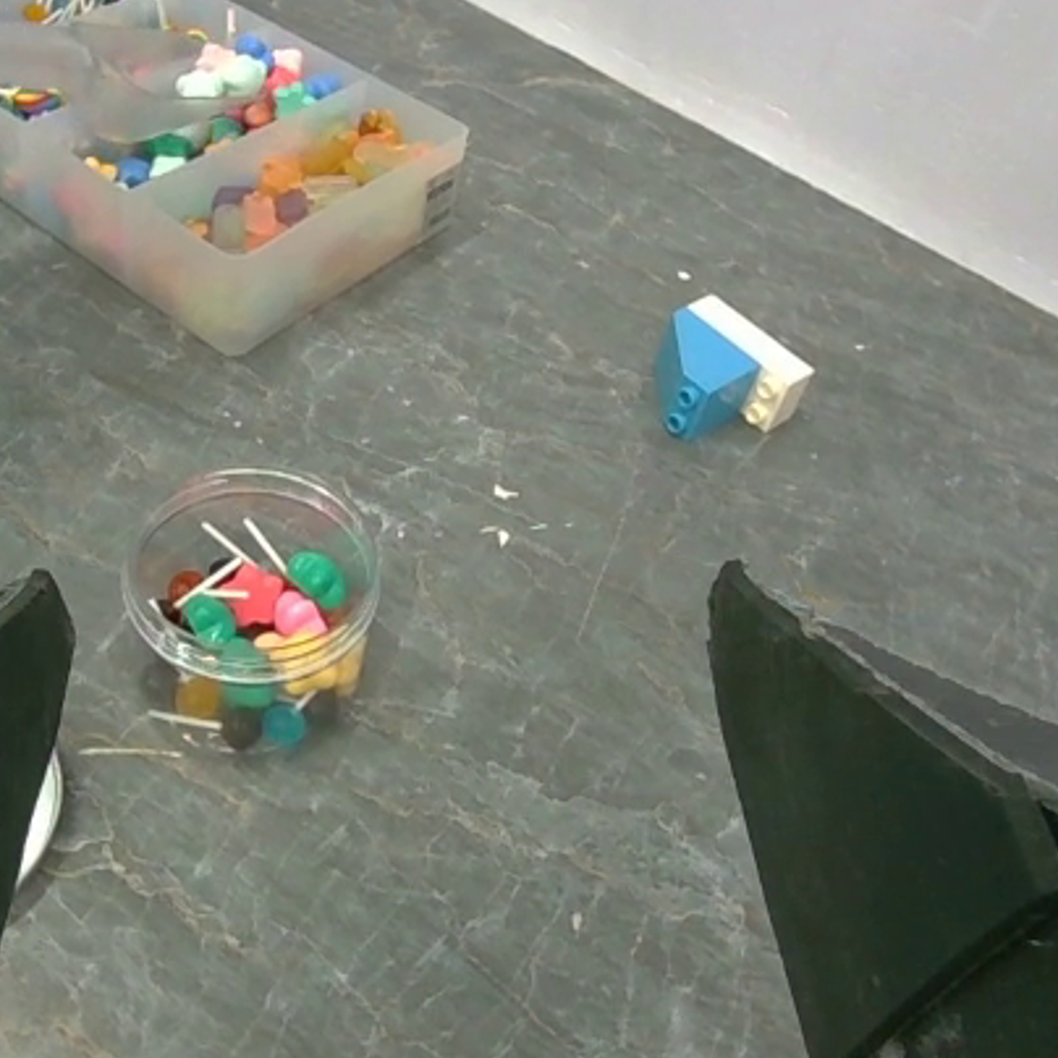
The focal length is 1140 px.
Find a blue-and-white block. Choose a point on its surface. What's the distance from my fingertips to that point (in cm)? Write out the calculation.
Where the fingertips would meet: pixel (385, 597), depth ~ 15.0 cm
Blue-and-white block: pixel (731, 375), depth ~ 50.9 cm
Forward = object depth - fingertip depth = 50.9 - 15.0 = 35.9 cm
Right of the fingertips ~ 15.2 cm
Down from the fingertips ~ -5.9 cm
Total distance = sqrt(forward**2 + right**2 + down**2) = sqrt(35.9**2 + 15.2**2 + (-5.9)**2) = 39.4 cm
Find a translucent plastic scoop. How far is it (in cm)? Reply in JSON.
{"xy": [113, 66], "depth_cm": 61.7}
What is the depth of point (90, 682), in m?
0.396
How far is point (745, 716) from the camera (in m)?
0.135
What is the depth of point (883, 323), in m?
0.605
